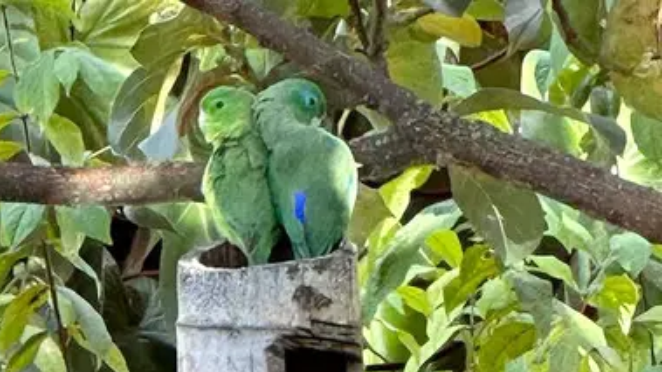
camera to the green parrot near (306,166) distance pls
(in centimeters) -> About 130.4 cm.
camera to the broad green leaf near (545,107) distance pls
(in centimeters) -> About 153.4 cm.
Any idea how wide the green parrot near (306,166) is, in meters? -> About 0.056 m.
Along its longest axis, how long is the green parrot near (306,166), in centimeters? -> About 11.4 cm.
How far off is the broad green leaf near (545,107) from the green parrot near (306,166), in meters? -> About 0.302 m.
